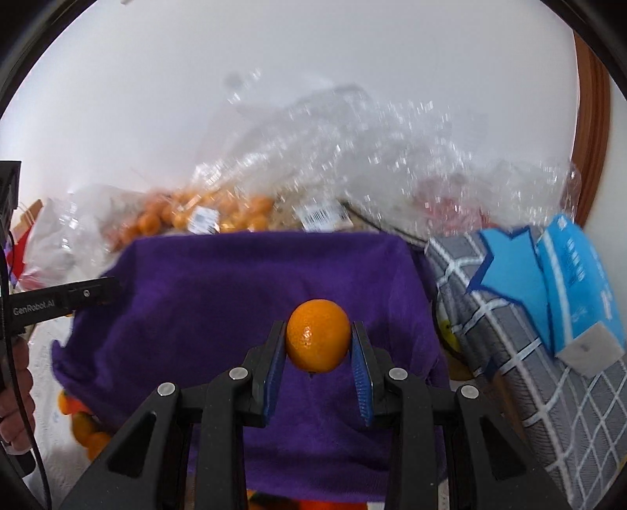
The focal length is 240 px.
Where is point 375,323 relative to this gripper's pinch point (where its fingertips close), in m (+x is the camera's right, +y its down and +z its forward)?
(0.045, 0.008, 0.057)

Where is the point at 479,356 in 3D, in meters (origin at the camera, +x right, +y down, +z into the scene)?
(0.118, 0.065, 0.139)

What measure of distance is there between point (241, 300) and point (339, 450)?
154 millimetres

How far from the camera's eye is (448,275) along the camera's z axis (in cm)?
17.1

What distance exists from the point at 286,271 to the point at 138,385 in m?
0.18

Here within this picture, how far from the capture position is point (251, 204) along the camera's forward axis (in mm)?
287

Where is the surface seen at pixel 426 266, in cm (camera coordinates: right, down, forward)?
(9.7, 0.0, 20.2)

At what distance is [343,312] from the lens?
0.374 feet

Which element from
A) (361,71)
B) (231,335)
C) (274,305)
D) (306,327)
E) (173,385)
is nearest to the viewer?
(173,385)

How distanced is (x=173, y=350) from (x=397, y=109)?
384 mm

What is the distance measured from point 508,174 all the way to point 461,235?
0.22 m

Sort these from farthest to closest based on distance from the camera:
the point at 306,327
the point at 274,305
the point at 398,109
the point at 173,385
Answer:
the point at 398,109 > the point at 274,305 > the point at 306,327 > the point at 173,385

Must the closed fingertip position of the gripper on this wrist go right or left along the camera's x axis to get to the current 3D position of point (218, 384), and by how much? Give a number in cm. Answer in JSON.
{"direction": "left", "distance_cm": 3.4}

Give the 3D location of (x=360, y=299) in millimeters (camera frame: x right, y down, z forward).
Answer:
(37, 28, 205)

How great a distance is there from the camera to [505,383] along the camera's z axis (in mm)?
108

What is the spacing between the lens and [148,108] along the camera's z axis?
274mm

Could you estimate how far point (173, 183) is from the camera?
1.201 feet

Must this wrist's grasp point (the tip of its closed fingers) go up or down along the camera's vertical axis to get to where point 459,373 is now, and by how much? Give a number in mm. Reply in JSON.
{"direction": "down", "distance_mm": 48}

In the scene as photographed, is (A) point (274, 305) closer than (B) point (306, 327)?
No

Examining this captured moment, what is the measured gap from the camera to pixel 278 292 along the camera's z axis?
22.1cm

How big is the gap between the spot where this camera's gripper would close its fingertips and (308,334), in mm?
28

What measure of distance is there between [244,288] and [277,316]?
4.9 cm

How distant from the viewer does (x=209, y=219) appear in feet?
0.93

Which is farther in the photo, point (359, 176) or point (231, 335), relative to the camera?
point (359, 176)

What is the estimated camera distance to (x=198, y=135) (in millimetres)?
314

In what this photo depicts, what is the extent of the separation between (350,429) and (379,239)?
0.16 m
